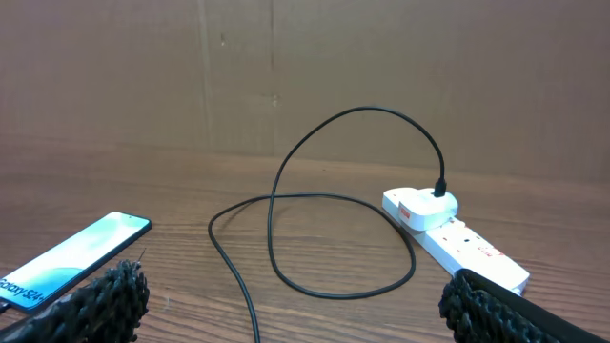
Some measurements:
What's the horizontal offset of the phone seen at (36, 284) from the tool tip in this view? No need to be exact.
From here, 28 cm left.

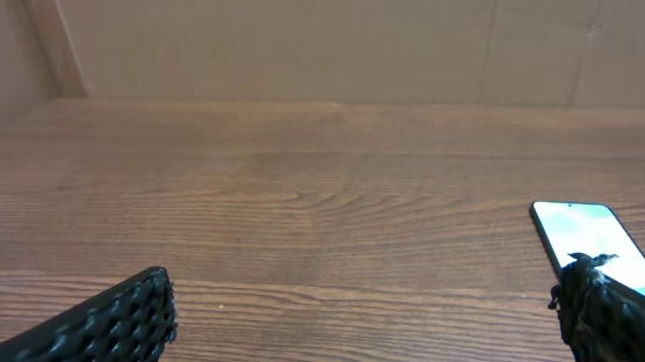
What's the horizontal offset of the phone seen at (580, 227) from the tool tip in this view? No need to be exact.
From here, 21 cm right.

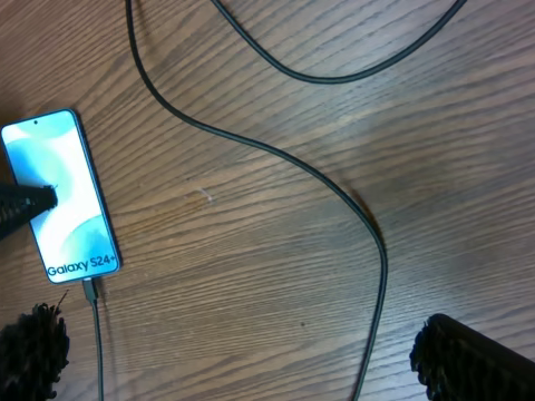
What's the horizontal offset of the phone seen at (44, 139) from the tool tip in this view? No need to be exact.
From here, 20 cm left.

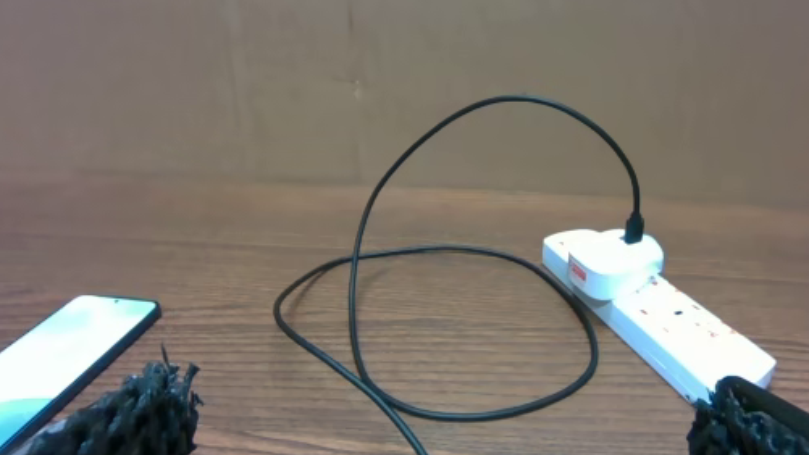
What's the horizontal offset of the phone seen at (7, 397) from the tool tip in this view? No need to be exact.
From here, 28 cm left.

